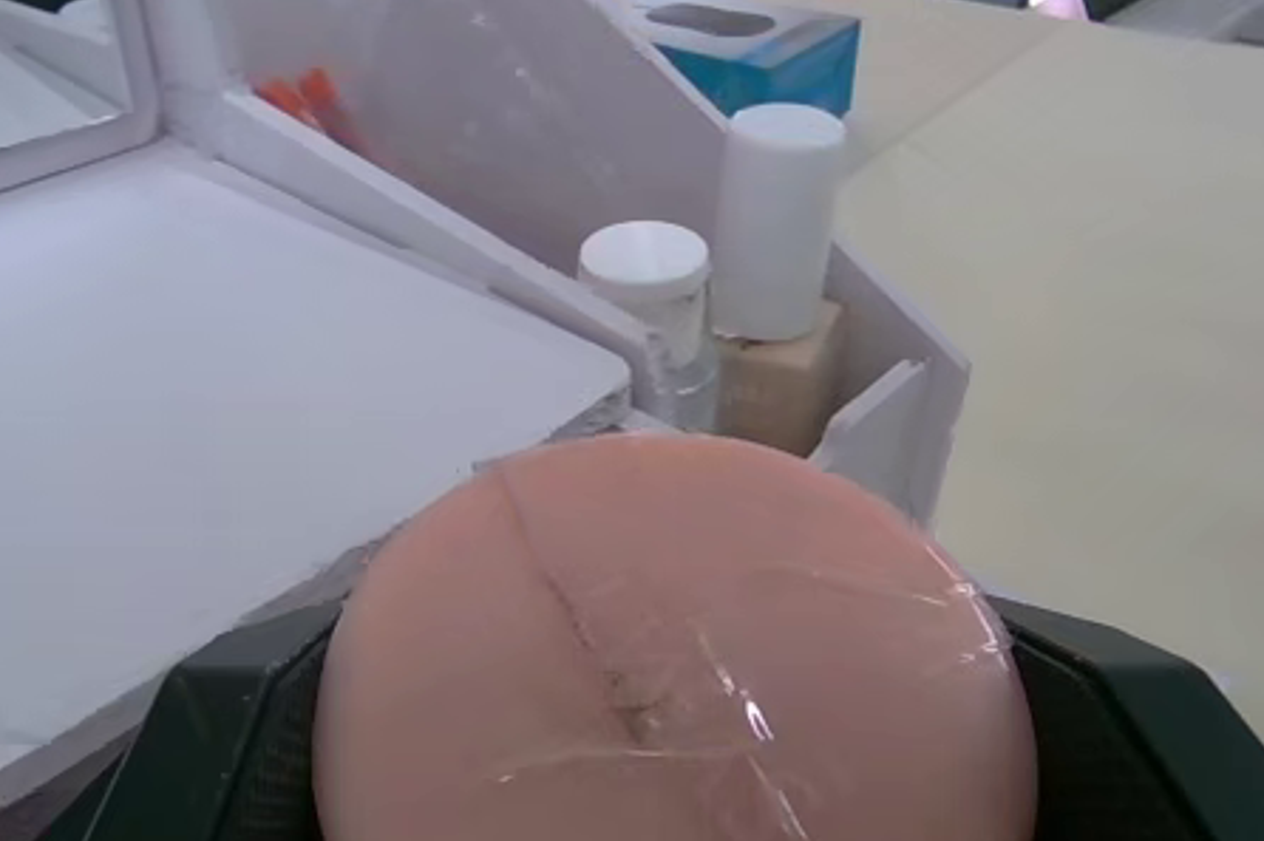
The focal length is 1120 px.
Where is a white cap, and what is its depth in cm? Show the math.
Position in the image: (647, 264)
Edges: (605, 227), (703, 313)
Apparent span = sqrt((703 - 605)^2 + (313 - 227)^2) = 130 px
Real span: about 2.3 cm
Distance from the camera = focal length * real span / apparent span = 1120 * 2.3 / 130 = 19.8 cm
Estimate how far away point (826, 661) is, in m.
0.083
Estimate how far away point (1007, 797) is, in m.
0.079
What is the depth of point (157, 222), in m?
0.193
